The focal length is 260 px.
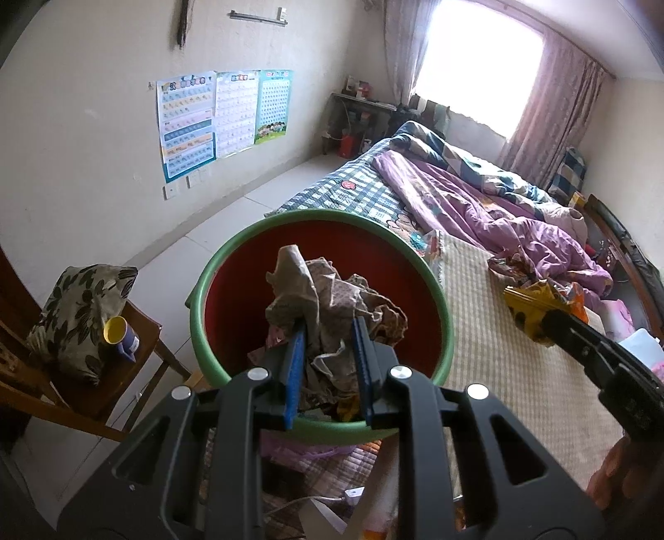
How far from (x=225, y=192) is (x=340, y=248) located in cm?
161.9

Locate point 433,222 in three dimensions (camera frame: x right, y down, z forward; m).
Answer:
(0.460, -0.171, 1.078)

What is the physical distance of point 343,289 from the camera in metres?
0.124

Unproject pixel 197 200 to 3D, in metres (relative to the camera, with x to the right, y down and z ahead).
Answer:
(-0.847, -0.380, 1.442)

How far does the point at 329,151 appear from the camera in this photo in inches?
107.78

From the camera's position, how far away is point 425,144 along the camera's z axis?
156.2 cm

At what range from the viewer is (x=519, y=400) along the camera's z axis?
21.0 centimetres

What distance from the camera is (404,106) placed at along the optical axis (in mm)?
2258

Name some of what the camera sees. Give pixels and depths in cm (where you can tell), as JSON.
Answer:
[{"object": "bin", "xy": [439, 299], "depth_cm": 23.8}, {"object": "bright window", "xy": [477, 62]}]

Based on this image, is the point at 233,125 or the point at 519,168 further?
the point at 519,168

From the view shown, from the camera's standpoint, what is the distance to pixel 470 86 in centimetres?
193.1

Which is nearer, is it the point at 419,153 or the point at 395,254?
the point at 395,254

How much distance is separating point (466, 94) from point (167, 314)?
317.9cm

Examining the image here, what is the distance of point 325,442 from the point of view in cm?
12.6

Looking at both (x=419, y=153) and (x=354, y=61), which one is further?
(x=354, y=61)

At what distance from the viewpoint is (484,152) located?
227.5 centimetres

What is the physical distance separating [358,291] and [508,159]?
9.770 feet

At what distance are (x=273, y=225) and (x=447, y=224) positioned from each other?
3.294ft
